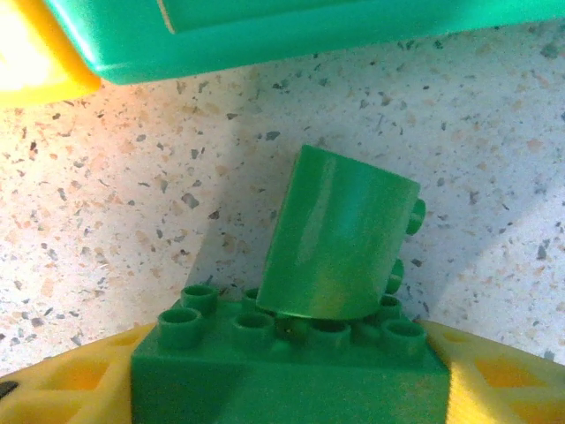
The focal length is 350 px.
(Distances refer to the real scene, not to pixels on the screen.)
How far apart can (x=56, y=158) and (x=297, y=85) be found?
0.07m

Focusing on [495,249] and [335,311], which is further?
[495,249]

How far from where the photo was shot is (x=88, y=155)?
9.3 cm

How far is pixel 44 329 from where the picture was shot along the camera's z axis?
0.329 ft

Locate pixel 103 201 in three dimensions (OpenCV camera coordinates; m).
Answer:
(-0.050, -0.004, 0.095)

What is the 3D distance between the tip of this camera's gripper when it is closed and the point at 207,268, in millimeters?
30

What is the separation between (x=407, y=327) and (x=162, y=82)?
0.280 feet

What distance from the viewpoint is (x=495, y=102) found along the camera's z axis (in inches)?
3.51

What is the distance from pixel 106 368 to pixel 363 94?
3.39 inches

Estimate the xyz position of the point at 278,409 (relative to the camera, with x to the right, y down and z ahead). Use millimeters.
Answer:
(-1, 38, 67)

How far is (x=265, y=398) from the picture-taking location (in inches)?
2.63

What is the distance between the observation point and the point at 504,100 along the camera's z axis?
0.292 feet

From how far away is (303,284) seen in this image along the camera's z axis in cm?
6.6

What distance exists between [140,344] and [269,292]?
0.03 m

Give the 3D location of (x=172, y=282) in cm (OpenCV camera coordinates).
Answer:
(-3.1, 1.9, 9.8)

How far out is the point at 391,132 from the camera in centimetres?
9.1

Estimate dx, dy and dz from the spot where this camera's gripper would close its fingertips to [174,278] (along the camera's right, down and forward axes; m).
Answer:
(-0.032, -0.017, 0.004)

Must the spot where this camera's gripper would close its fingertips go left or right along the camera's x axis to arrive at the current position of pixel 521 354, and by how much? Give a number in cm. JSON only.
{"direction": "right", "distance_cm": 4.8}

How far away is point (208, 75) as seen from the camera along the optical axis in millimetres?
89

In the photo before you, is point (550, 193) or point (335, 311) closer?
point (335, 311)

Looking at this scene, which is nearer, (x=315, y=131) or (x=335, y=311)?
(x=335, y=311)

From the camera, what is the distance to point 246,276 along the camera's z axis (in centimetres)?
9.7

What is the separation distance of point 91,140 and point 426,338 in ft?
0.33

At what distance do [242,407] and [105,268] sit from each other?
0.06 metres
